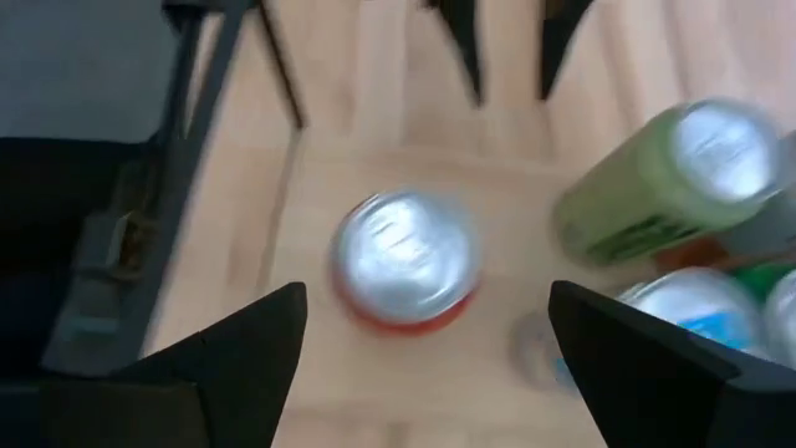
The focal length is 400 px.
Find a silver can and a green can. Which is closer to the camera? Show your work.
Silver can: pixel (404, 248), depth ~ 16.8 cm
Green can: pixel (687, 181), depth ~ 18.9 cm
Depths: 16.8 < 18.9
Closer: silver can
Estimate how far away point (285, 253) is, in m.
0.289
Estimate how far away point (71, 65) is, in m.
0.363
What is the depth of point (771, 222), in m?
0.221
